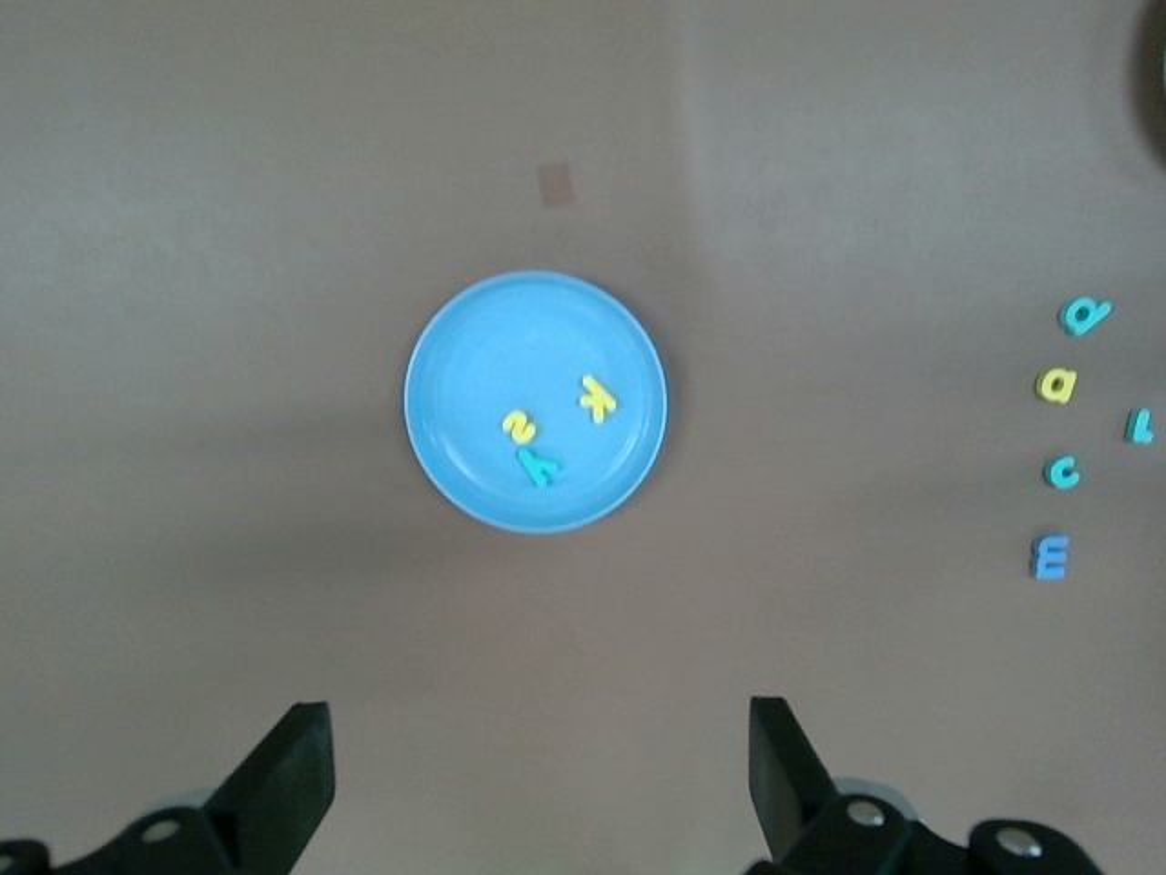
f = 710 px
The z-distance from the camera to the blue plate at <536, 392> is 54.8 cm.
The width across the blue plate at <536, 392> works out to 19.7 cm.
